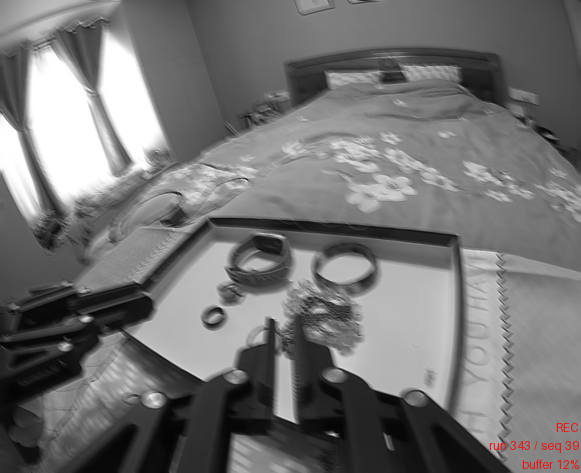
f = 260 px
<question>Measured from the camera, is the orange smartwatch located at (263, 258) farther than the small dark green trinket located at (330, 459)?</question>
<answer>Yes</answer>
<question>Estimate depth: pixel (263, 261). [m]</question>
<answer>About 0.285m</answer>
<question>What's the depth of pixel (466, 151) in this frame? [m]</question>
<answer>About 0.692m</answer>
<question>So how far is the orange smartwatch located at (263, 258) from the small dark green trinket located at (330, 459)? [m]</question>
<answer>About 0.213m</answer>
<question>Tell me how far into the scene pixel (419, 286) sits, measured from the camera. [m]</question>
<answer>About 0.208m</answer>
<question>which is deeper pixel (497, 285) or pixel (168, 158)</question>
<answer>Pixel (168, 158)</answer>
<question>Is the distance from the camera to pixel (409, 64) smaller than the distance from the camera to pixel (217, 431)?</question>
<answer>No</answer>
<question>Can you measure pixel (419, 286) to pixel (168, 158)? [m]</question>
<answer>About 2.610m</answer>
